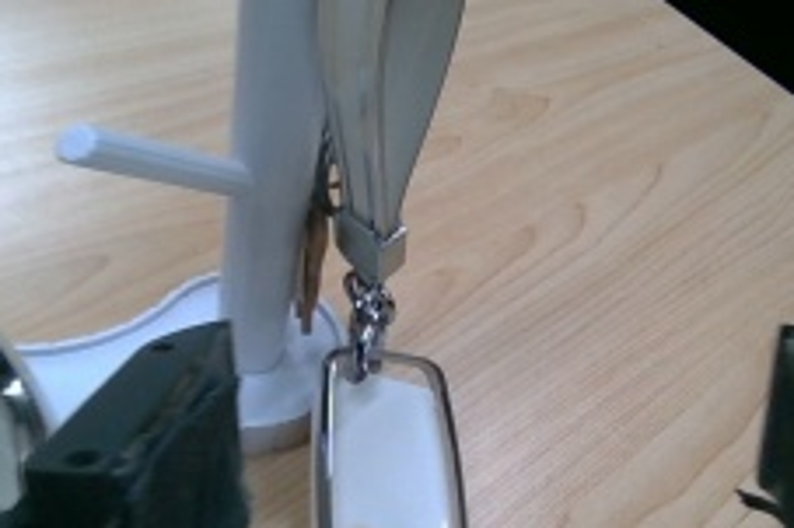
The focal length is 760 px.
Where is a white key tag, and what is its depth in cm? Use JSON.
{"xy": [386, 473], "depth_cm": 20.3}
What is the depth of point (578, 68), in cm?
41.0
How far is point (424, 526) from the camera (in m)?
0.199
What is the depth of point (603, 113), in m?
0.388
